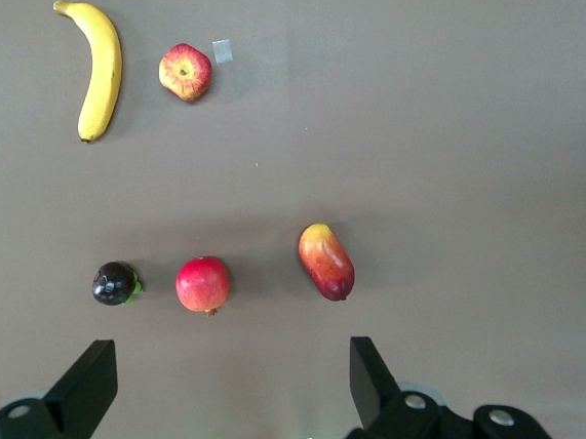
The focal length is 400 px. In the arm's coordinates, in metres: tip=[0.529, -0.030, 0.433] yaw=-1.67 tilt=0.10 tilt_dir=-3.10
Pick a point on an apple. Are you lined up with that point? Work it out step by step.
Apple: at (186, 69)
Going straight down, the gripper lands at: (249, 184)
Error right in the picture ~ -0.077 m
Error up in the picture ~ 0.161 m
Picture right, in the arm's axes = (cos(yaw), sin(yaw)) = (cos(-1.67), sin(-1.67)) = (-0.099, -0.995)
Picture up, in the arm's axes = (-sin(yaw), cos(yaw)) = (0.995, -0.099)
Move = error right * picture right + error up * picture up = -0.077 * (-0.099, -0.995) + 0.161 * (0.995, -0.099) = (0.168, 0.061) m
Goal = tip + move = (0.529, -0.030) + (0.168, 0.061) = (0.697, 0.031) m
Length of the move = sqrt(0.168**2 + 0.061**2) = 0.179 m
Lined up (within 0.02 m)? 0.179 >= 0.02, so no
